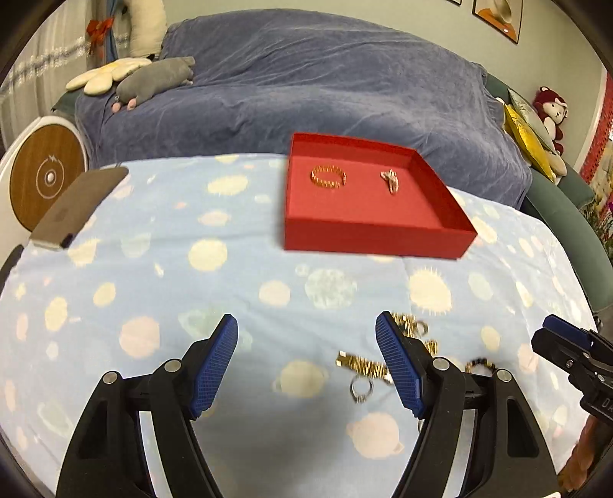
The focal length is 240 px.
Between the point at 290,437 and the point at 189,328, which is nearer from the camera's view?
the point at 290,437

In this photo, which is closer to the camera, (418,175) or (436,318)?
(436,318)

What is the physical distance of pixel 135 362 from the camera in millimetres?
155

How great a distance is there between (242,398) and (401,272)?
0.683 ft

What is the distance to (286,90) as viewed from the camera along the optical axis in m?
0.795

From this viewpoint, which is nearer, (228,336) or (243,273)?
(228,336)

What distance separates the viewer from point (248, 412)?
15.0 centimetres

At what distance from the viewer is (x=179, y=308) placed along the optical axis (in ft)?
0.652

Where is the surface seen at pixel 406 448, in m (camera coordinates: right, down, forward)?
(0.082, 0.158, 0.136)

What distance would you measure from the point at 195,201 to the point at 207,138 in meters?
0.585

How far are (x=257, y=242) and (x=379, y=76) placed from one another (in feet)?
3.737

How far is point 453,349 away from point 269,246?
0.751 ft

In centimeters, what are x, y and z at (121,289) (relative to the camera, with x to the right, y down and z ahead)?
(-20.3, 3.4, 19.9)

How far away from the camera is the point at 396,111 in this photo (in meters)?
0.773

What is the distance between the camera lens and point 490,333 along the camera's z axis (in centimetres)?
21.3

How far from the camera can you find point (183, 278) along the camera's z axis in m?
0.221

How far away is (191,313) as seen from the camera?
198 millimetres

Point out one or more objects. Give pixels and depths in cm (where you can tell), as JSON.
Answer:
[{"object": "gold chain band", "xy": [362, 367]}, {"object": "red tray", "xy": [376, 239], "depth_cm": 24.8}, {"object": "gold bracelet", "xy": [328, 176]}, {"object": "brown phone", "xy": [77, 208]}, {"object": "blue-grey blanket", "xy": [306, 84], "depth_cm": 86.9}, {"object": "silver ring", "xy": [361, 390]}]
